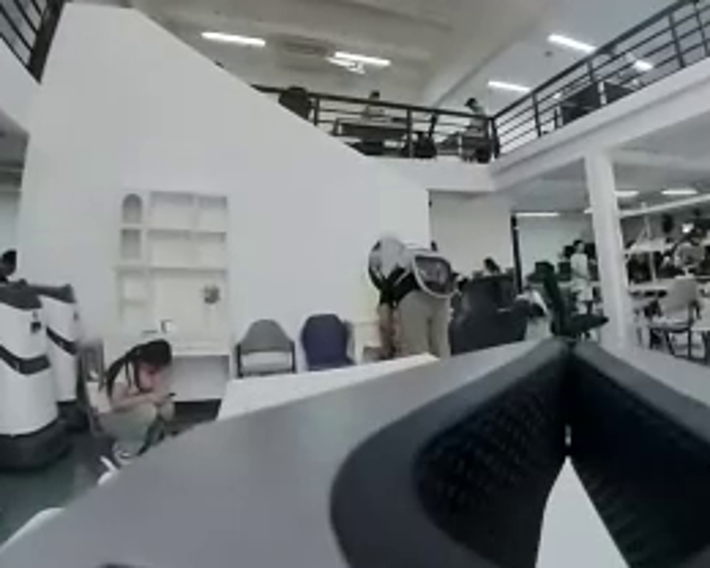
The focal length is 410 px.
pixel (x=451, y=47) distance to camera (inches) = 303.9
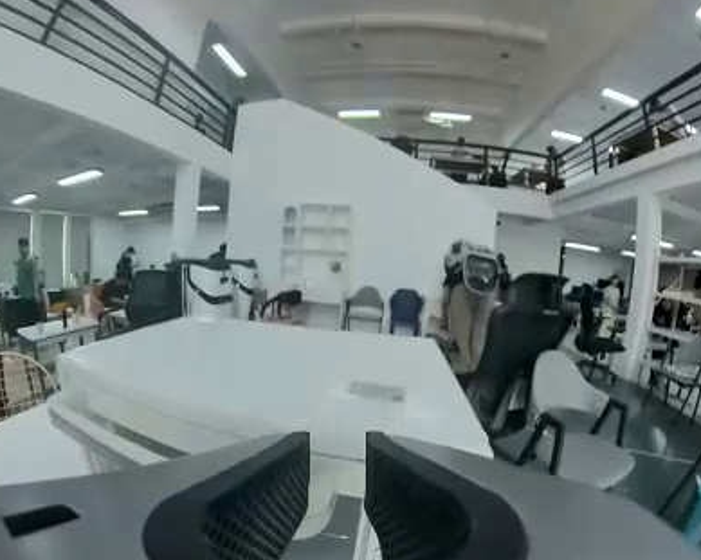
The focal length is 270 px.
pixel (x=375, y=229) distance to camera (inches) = 145.3
